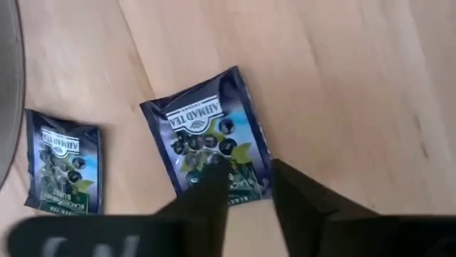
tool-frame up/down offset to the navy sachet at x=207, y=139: 0.2 in up
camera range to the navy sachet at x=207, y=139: 5.3 in
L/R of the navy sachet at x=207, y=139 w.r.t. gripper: Left
